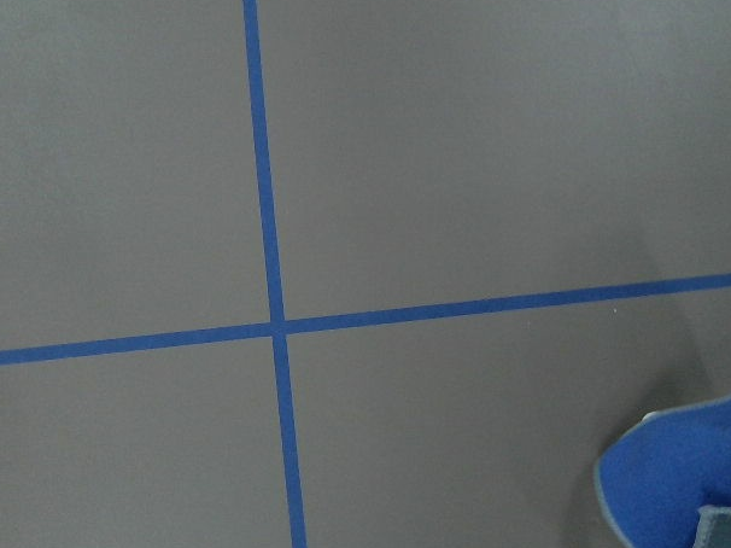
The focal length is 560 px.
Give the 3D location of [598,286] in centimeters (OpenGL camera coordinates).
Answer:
(17.1, -0.9, -41.0)

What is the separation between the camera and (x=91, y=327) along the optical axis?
0.40 meters

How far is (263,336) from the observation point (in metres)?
0.40

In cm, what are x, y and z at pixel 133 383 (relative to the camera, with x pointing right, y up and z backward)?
(-16.4, -7.7, -39.8)

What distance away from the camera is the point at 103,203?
16.13 inches

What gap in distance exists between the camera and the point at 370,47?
42.4 centimetres

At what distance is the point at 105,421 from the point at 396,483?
209mm

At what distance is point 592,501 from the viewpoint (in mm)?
395

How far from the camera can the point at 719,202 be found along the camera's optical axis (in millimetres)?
417

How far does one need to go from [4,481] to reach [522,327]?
1.251ft

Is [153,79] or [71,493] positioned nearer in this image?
[71,493]

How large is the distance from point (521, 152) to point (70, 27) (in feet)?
1.15

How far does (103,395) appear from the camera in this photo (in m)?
0.40

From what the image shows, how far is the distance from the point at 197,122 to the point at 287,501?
281 mm

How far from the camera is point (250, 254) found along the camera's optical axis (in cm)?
40.8

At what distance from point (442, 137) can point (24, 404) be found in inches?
14.02

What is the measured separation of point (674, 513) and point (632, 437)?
0.179ft

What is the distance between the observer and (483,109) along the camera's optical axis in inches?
16.58

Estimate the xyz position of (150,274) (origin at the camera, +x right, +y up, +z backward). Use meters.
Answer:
(-0.155, 0.000, -0.405)

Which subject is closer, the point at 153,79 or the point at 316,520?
the point at 316,520
